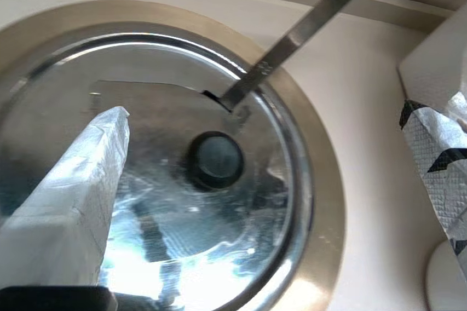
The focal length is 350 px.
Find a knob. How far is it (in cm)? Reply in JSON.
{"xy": [214, 160], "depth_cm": 25.3}
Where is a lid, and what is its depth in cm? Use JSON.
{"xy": [150, 237], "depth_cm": 22.7}
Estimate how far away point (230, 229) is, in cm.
24.9
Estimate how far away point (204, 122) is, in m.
0.28
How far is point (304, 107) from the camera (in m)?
0.33
